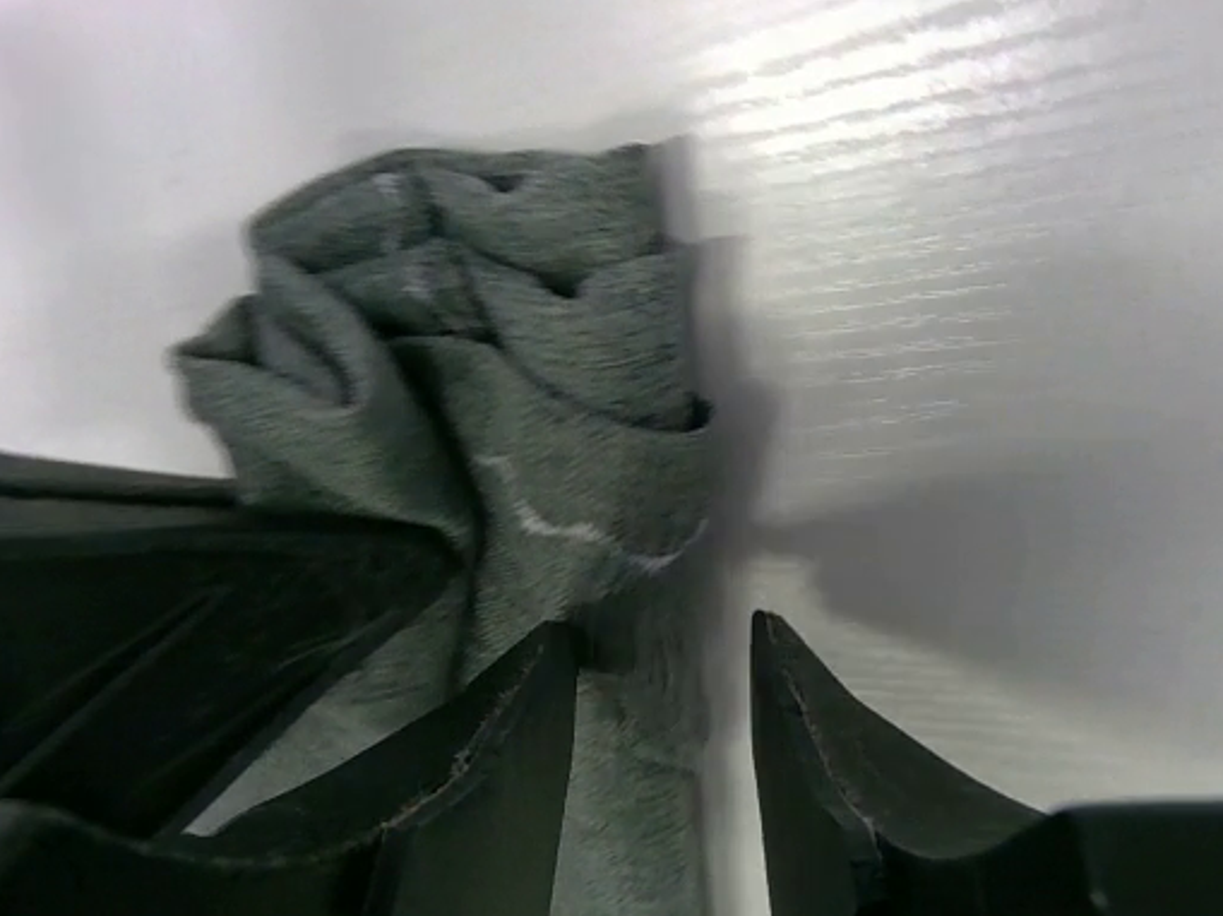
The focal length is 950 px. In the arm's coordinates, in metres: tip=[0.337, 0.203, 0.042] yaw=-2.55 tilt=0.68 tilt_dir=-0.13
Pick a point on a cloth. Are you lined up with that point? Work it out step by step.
Cloth: at (452, 359)
Going straight down, the gripper lands at: (718, 589)
Offset right in the picture ≈ -0.037 m
Offset up in the picture ≈ 0.040 m
Picture right, in the arm's axes = (cos(yaw), sin(yaw)) = (cos(-2.55), sin(-2.55)) = (-0.830, -0.558)
Picture up, in the arm's axes = (-sin(yaw), cos(yaw)) = (0.558, -0.830)
Move = offset right · picture right + offset up · picture up = -0.037 · (-0.830, -0.558) + 0.040 · (0.558, -0.830) = (0.053, -0.013) m
Target = tip + move = (0.337, 0.203) + (0.053, -0.013) = (0.390, 0.190) m
Distance to move = √(0.053² + (-0.013)²) = 0.055 m
Lined up (within 0.02 m)? 0.055 ≥ 0.02, so no
